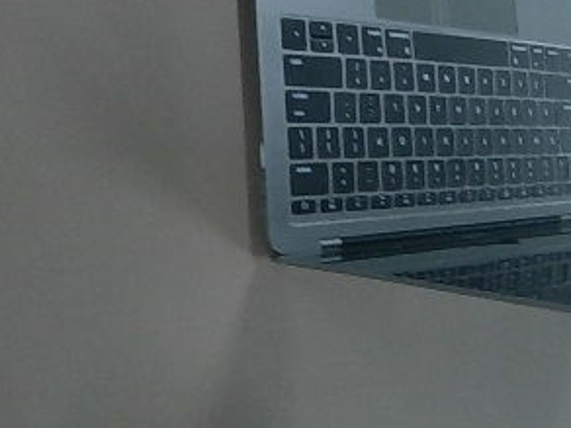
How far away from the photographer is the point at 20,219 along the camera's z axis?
13.23 inches

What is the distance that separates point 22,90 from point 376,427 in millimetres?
247

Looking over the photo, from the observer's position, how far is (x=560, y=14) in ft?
1.950

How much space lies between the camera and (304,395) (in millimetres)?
436

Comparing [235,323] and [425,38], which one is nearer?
[235,323]

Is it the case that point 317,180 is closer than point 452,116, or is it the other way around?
point 317,180

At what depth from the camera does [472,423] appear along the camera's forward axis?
514 millimetres

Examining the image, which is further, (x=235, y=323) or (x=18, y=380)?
(x=235, y=323)

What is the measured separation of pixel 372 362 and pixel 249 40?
0.570ft

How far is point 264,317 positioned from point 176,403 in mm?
59

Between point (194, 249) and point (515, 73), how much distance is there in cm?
25.1

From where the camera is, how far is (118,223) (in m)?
0.368

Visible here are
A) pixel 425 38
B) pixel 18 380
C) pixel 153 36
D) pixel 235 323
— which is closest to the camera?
pixel 18 380

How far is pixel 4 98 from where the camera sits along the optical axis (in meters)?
0.329

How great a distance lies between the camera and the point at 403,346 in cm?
48.5

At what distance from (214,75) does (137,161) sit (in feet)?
0.194

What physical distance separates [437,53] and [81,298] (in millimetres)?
245

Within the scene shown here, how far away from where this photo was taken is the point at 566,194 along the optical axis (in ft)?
1.860

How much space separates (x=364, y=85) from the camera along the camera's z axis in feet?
1.494

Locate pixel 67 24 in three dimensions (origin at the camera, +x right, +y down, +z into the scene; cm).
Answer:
(-8.5, -7.4, 34.8)

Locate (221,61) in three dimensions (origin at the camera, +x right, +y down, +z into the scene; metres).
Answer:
(-0.029, -0.070, 0.411)

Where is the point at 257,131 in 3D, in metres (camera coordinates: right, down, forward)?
(-0.013, -0.039, 0.426)

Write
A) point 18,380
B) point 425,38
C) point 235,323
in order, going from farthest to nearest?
1. point 425,38
2. point 235,323
3. point 18,380
